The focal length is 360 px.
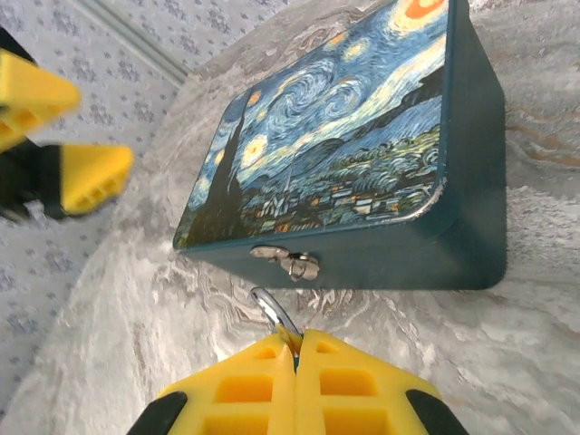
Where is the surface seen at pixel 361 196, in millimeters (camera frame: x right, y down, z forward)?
(26, -8, 130)

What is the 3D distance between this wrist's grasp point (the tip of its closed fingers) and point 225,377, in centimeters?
2.7

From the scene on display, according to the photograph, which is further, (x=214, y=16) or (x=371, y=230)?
(x=214, y=16)

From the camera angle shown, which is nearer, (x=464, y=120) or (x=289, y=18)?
(x=464, y=120)

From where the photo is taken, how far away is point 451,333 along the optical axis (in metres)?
0.158

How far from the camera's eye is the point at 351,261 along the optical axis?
162 mm

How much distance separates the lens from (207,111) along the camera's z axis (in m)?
0.553

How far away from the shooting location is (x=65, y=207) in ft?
0.844

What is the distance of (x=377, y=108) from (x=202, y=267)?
24.3 cm

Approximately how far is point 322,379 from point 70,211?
0.849 feet

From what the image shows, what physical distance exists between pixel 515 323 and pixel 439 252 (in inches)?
1.95

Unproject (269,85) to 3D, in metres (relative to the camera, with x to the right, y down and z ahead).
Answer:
(-0.014, -0.087, 0.233)

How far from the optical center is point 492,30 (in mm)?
226

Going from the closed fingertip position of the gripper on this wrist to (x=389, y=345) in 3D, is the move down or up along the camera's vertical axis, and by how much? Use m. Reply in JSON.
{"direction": "down", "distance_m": 0.028}

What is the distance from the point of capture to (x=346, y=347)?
3.21 inches

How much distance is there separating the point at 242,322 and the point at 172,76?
0.707 m

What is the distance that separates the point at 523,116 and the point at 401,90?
88mm

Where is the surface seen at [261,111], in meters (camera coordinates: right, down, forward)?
(-0.019, -0.067, 0.224)

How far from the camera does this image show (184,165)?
50.5 cm

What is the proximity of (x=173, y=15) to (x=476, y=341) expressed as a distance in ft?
2.442

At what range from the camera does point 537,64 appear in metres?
0.191

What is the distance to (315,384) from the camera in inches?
2.62

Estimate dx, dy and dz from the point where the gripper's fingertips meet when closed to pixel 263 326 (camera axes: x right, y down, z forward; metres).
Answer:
(-0.020, 0.039, 0.150)

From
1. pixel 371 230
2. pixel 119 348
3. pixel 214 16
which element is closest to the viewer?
pixel 371 230

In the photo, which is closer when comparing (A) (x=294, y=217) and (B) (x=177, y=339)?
(A) (x=294, y=217)

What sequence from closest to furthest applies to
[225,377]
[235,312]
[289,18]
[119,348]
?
[225,377], [235,312], [119,348], [289,18]

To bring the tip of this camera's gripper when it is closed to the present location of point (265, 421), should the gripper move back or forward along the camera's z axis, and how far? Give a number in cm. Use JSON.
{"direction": "back", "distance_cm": 3.6}
